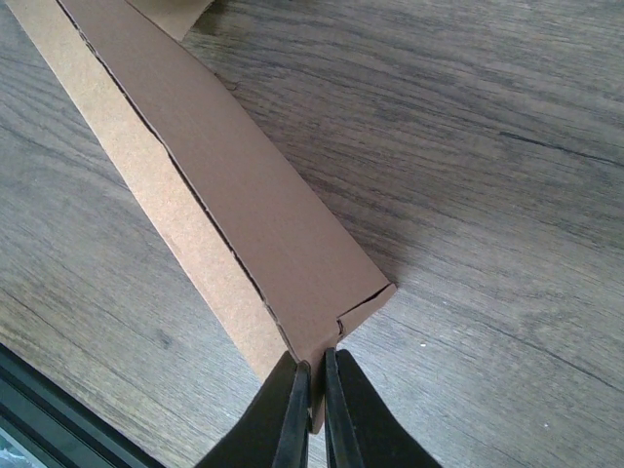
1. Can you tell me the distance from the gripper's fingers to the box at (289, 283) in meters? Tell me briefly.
Distance from the fingertips to the box at (289, 283): 0.036 m.
